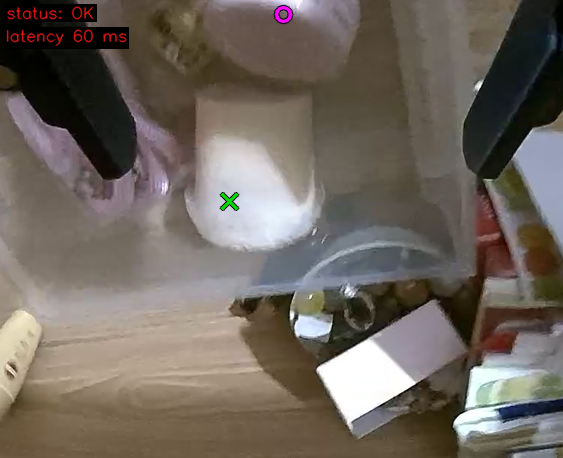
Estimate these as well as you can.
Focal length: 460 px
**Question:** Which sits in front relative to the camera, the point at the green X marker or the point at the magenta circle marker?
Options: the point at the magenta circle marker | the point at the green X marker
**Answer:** the point at the magenta circle marker

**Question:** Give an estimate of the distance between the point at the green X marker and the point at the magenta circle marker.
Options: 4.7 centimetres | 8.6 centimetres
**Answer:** 8.6 centimetres

